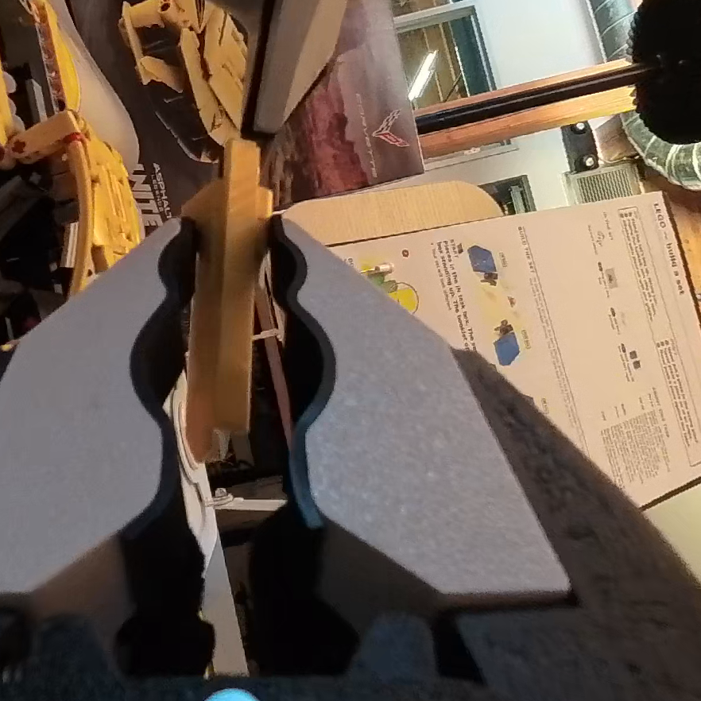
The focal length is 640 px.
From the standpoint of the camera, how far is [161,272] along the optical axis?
4.26 inches

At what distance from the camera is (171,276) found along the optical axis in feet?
0.360

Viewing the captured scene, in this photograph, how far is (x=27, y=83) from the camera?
0.695 ft

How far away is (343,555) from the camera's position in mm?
72
